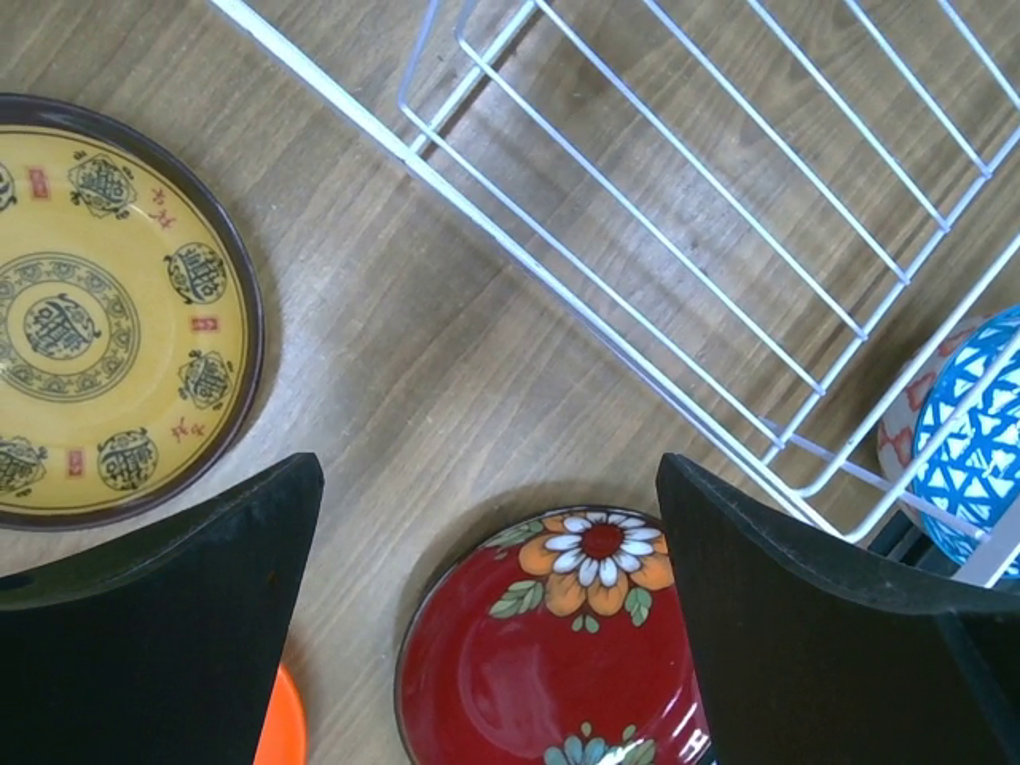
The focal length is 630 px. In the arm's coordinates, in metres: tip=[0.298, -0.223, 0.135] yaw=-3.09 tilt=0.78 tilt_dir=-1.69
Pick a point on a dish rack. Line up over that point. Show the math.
Dish rack: pixel (494, 91)
Going straight down, the gripper lands at: (452, 403)
Offset right in the picture ≈ 0.017 m
Offset up in the picture ≈ 0.125 m
Picture right, in the arm's axes = (cos(yaw), sin(yaw)) = (cos(-3.09), sin(-3.09)) = (-0.999, -0.052)
Picture up, in the arm's axes = (-sin(yaw), cos(yaw)) = (0.052, -0.999)
Move = offset right × picture right + offset up × picture up = 0.017 × (-0.999, -0.052) + 0.125 × (0.052, -0.999) = (-0.010, -0.126) m
New position = tip + move = (0.298, -0.223) + (-0.010, -0.126) = (0.288, -0.349) m
Distance to move = √((-0.010)² + (-0.126)²) = 0.126 m
Lined up before the move (within 0.02 m)? 0.126 ≥ 0.02, so no
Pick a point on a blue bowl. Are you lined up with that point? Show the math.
Blue bowl: pixel (968, 478)
Going straight down, the gripper lands at: (452, 403)
Offset right in the picture ≈ 0.196 m
Offset up in the picture ≈ -0.026 m
Picture right, in the arm's axes = (cos(yaw), sin(yaw)) = (cos(-3.09), sin(-3.09)) = (-0.999, -0.052)
Picture up, in the arm's axes = (-sin(yaw), cos(yaw)) = (0.052, -0.999)
Move = offset right × picture right + offset up × picture up = 0.196 × (-0.999, -0.052) + (-0.026) × (0.052, -0.999) = (-0.197, 0.016) m
New position = tip + move = (0.298, -0.223) + (-0.197, 0.016) = (0.101, -0.207) m
Distance to move = √((-0.197)² + 0.016²) = 0.198 m
Lined up (within 0.02 m)? 0.198 ≥ 0.02, so no
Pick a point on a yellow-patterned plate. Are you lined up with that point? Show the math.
Yellow-patterned plate: pixel (133, 306)
Going straight down, the gripper lands at: (452, 403)
Offset right in the picture ≈ -0.120 m
Offset up in the picture ≈ 0.040 m
Picture right, in the arm's axes = (cos(yaw), sin(yaw)) = (cos(-3.09), sin(-3.09)) = (-0.999, -0.052)
Picture up, in the arm's axes = (-sin(yaw), cos(yaw)) = (0.052, -0.999)
Move = offset right × picture right + offset up × picture up = -0.120 × (-0.999, -0.052) + 0.040 × (0.052, -0.999) = (0.122, -0.034) m
New position = tip + move = (0.298, -0.223) + (0.122, -0.034) = (0.420, -0.257) m
Distance to move = √(0.122² + (-0.034)²) = 0.127 m
Lined up (within 0.02 m)? 0.127 ≥ 0.02, so no
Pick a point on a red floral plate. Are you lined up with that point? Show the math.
Red floral plate: pixel (547, 654)
Going straight down, the gripper lands at: (452, 403)
Offset right in the picture ≈ 0.042 m
Offset up in the picture ≈ -0.116 m
Picture right, in the arm's axes = (cos(yaw), sin(yaw)) = (cos(-3.09), sin(-3.09)) = (-0.999, -0.052)
Picture up, in the arm's axes = (-sin(yaw), cos(yaw)) = (0.052, -0.999)
Move = offset right × picture right + offset up × picture up = 0.042 × (-0.999, -0.052) + (-0.116) × (0.052, -0.999) = (-0.048, 0.114) m
New position = tip + move = (0.298, -0.223) + (-0.048, 0.114) = (0.250, -0.109) m
Distance to move = √((-0.048)² + 0.114²) = 0.124 m
Lined up (within 0.02 m)? 0.124 ≥ 0.02, so no
